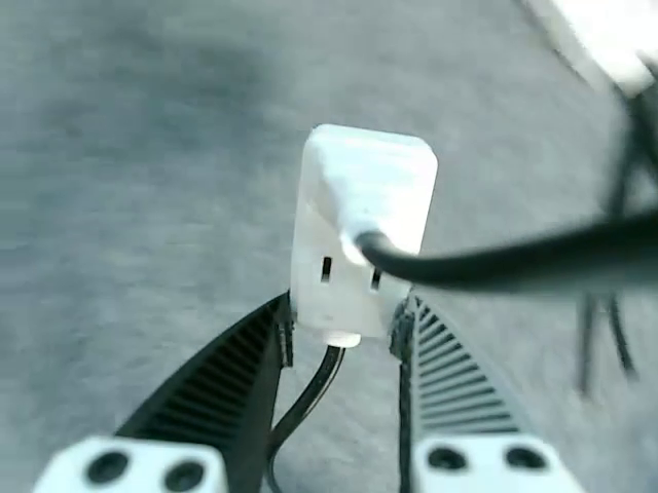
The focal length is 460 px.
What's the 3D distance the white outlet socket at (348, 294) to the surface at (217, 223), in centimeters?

16.0

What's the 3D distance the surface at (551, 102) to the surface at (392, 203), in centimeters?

14.3

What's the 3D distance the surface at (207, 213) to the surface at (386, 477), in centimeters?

17.4

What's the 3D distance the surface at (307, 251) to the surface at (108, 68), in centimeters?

22.3

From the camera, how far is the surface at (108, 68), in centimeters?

27.4

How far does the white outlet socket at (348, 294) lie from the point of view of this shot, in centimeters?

12.7

